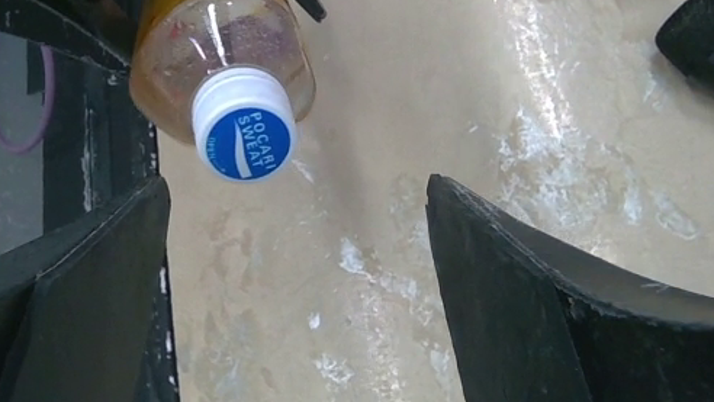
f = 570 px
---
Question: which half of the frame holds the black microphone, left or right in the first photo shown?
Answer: Right.

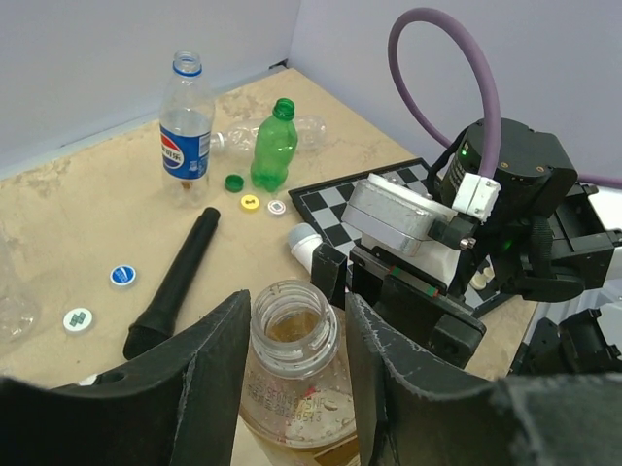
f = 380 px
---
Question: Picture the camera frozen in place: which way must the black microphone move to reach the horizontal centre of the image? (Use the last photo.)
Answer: Right.

